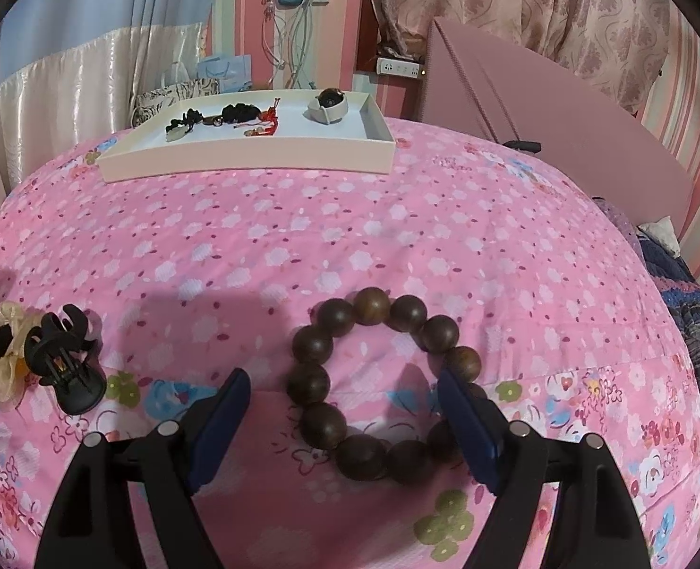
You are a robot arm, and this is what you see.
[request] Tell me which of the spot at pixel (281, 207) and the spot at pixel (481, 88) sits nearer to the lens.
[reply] spot at pixel (281, 207)
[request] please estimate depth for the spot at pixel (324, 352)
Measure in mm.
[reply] 125
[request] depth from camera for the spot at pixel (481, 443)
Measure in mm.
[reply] 71
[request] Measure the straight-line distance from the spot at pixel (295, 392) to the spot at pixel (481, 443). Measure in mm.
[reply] 74
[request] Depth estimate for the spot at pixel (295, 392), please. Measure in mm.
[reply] 113
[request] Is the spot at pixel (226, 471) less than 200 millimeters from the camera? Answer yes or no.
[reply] Yes.
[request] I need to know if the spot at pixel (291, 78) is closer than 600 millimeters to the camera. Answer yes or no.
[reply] No.
